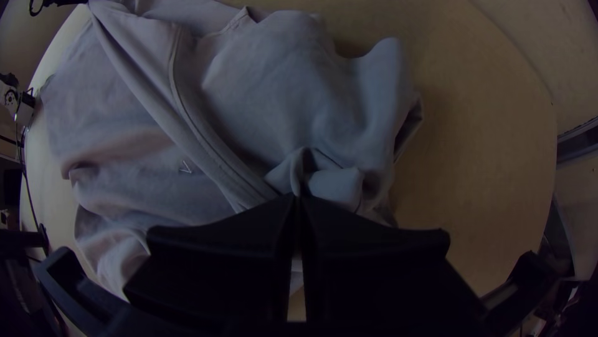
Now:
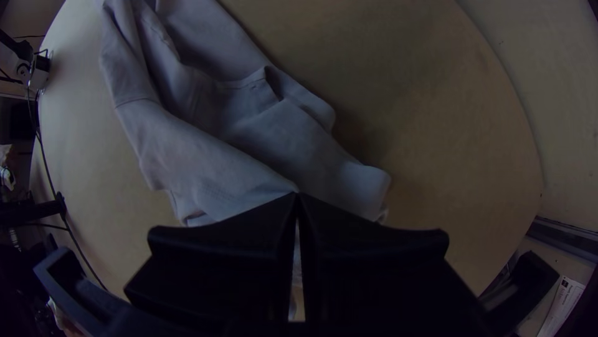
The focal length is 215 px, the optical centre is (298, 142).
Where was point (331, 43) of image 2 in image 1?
out of view
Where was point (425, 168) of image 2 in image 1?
[429, 70]
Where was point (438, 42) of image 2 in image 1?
out of view
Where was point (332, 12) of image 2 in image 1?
out of view
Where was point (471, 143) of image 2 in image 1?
[460, 47]
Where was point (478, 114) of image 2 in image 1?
[454, 25]
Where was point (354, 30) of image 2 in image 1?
out of view
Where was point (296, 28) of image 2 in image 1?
out of view
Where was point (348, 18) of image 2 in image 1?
out of view
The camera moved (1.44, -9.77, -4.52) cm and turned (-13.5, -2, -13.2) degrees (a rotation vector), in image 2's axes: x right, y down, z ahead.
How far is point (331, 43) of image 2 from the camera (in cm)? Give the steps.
Same point in image 1: out of view, so can't triangulate
Depth ~ 18.8 cm
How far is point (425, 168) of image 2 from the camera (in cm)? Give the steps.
Same point in image 1: (429, 70)
Lens distortion: too large to triangulate
Depth ~ 18.7 cm
